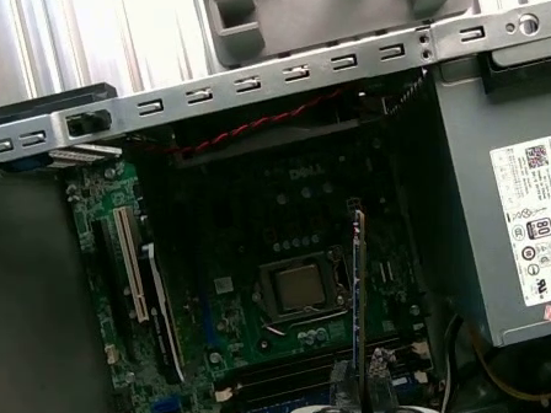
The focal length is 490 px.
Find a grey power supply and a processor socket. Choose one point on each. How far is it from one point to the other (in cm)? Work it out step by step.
Grey power supply: at (540, 210), depth ≈ 23.4 cm
Processor socket: at (297, 287), depth ≈ 36.8 cm
Difference across the image ≈ 14.1 cm
Depth difference = 36.8 - 23.4 = 13.4 cm
Total distance = √(difference across the image² + depth difference²) = √(14.1² + 13.4²) = 19.5 cm
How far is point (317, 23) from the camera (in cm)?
38.0
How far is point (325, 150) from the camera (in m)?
0.374
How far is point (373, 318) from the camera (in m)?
0.376
